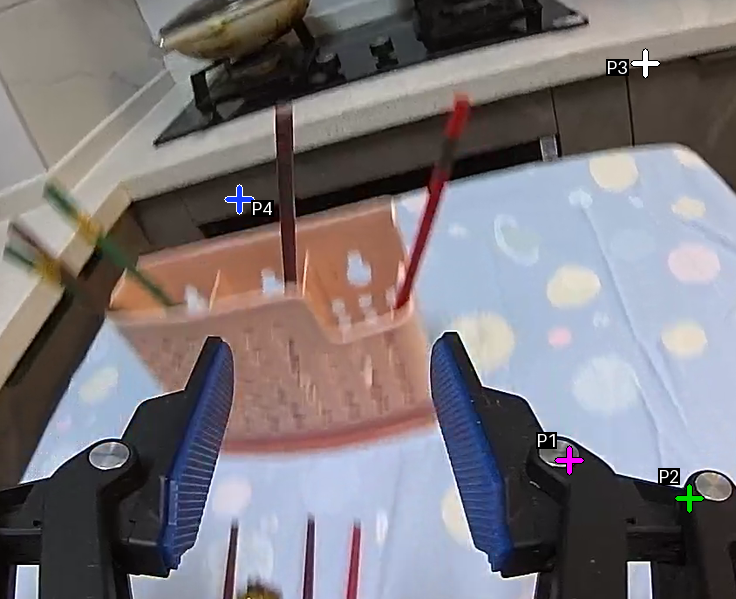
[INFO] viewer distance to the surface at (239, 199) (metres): 0.82
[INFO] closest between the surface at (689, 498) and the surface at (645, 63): surface at (689, 498)
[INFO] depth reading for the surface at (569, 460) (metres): 0.08
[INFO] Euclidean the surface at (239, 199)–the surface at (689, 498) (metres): 0.81
